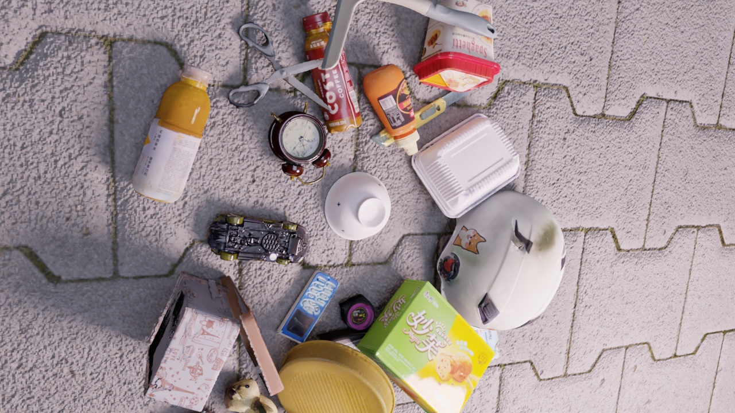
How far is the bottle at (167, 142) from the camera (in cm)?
72.6
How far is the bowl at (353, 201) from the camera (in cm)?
86.6
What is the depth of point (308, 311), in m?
0.869
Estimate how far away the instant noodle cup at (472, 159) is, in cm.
90.6
